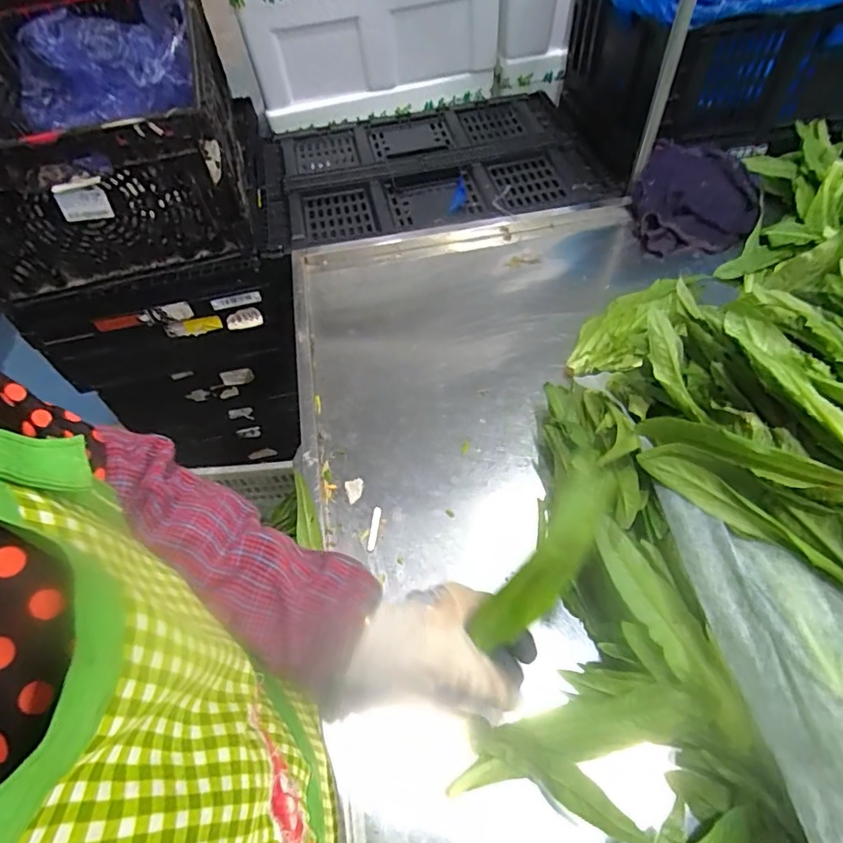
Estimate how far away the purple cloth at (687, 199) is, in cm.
77.9
